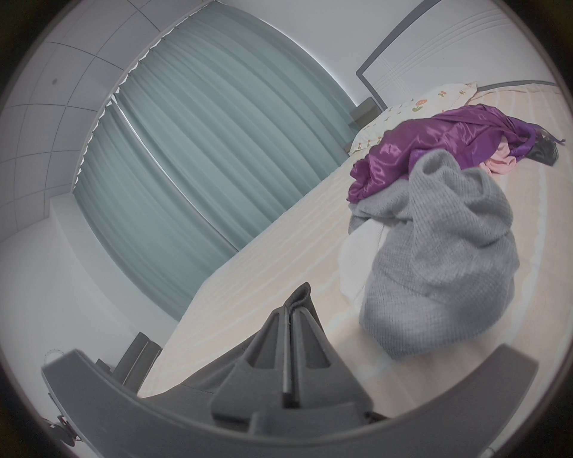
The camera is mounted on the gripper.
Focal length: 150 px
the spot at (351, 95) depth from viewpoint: 100.4 cm
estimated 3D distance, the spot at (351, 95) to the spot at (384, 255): 152.6 cm
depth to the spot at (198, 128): 106.1 cm
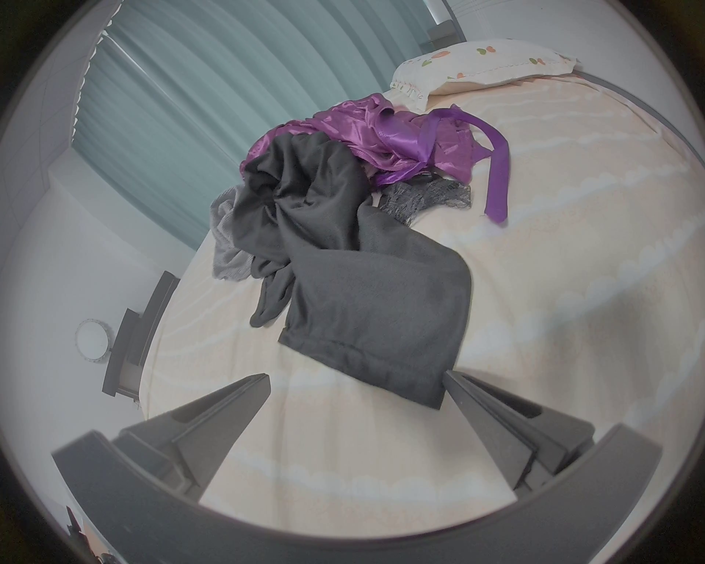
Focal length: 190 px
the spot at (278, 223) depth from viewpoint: 21.5 cm
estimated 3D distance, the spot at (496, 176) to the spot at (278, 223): 23.5 cm
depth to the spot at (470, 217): 13.4 cm
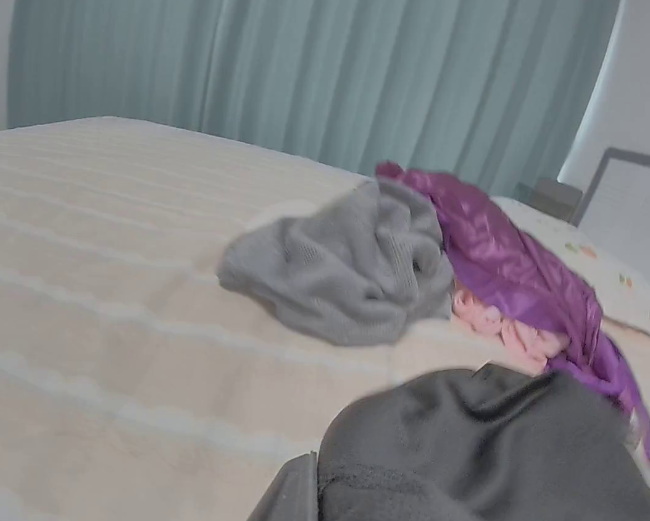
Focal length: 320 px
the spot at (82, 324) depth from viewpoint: 18.6 cm
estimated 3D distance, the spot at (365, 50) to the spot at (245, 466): 149.1 cm
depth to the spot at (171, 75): 136.4 cm
